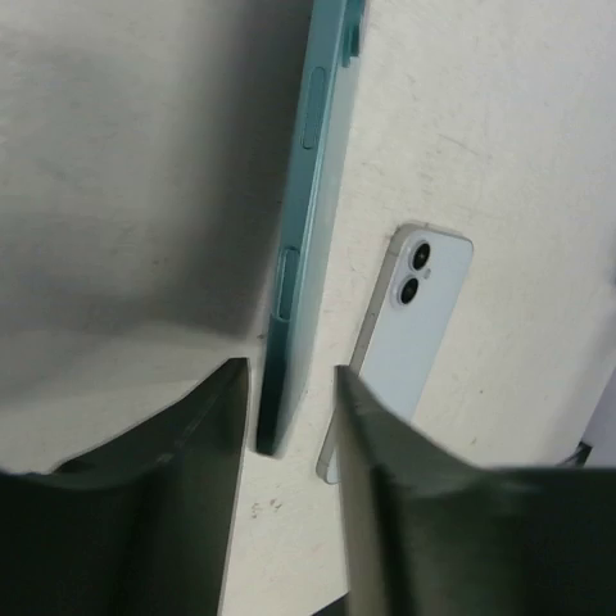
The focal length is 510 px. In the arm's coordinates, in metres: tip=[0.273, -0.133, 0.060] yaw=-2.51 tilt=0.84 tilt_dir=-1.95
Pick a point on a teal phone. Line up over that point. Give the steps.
Teal phone: pixel (338, 19)
Going straight down, the gripper lands at: (201, 317)
Gap right in the picture ≈ 0.015 m
Gap up in the picture ≈ 0.090 m
Picture right, in the arm's axes = (cos(yaw), sin(yaw)) = (cos(-2.51), sin(-2.51)) = (-0.807, -0.590)
Picture up, in the arm's axes = (-sin(yaw), cos(yaw)) = (0.590, -0.807)
Move = gap right · picture right + gap up · picture up = 0.015 · (-0.807, -0.590) + 0.090 · (0.590, -0.807) = (0.041, -0.081) m
New position = tip + move = (0.273, -0.133) + (0.041, -0.081) = (0.314, -0.214) m
Distance to move = √(0.041² + (-0.081)²) = 0.091 m
Lined up already (within 0.02 m)? 0.091 ≥ 0.02, so no
